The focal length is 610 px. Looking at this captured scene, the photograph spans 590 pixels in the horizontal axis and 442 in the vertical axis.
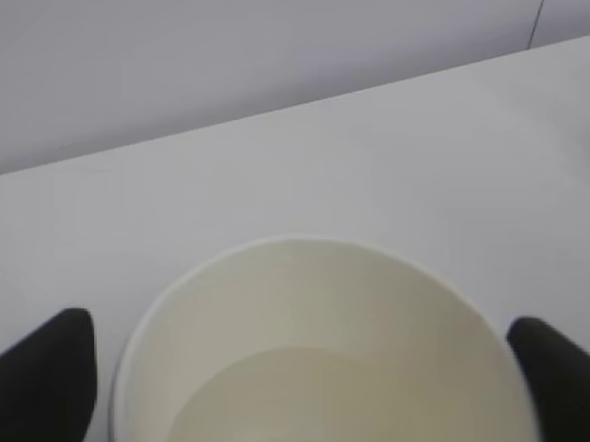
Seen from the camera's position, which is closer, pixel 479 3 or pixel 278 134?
pixel 278 134

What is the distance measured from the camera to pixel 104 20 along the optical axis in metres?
0.278

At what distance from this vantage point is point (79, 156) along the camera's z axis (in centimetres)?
30.2

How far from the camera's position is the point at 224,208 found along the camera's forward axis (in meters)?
0.279

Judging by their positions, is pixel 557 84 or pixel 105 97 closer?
pixel 105 97

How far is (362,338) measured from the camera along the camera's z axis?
5.84 inches

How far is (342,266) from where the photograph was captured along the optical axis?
0.460 feet

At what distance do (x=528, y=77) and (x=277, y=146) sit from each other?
19.9 cm

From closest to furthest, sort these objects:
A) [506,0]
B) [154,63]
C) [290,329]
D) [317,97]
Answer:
[290,329], [154,63], [317,97], [506,0]

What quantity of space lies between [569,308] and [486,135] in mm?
130

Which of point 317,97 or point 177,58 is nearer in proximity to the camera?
point 177,58

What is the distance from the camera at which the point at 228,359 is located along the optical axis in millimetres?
151

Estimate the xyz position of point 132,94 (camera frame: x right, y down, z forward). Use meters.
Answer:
(-0.083, -0.065, 0.308)

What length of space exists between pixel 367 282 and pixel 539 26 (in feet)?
1.309

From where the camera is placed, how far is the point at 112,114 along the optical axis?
1.011 ft

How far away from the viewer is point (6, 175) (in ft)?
0.939

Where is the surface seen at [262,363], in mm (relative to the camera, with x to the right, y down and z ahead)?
(-8, 36, 158)

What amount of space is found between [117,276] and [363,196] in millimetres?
120

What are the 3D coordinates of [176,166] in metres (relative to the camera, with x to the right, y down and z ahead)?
(-0.059, -0.027, 0.300)

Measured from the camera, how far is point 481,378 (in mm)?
117

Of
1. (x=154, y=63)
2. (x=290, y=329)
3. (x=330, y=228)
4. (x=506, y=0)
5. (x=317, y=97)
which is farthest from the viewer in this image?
(x=506, y=0)

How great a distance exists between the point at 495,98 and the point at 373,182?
132 millimetres

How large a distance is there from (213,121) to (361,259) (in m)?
0.228
